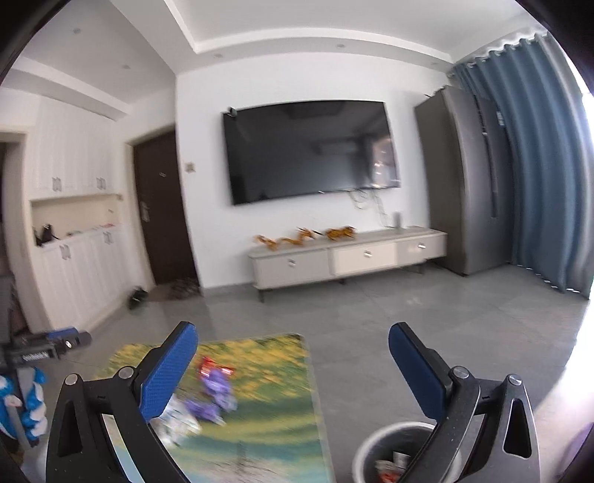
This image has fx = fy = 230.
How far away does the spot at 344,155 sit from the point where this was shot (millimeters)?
Approximately 1845mm.
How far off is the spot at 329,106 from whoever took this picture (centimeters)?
Estimated at 171.0cm.
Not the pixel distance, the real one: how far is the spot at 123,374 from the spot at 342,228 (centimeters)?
Somewhere around 196.4cm.
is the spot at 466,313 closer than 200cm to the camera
Yes
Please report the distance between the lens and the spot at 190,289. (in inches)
Looks like 84.1in.
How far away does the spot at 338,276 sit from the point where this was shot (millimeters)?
Somewhere near 1867mm.
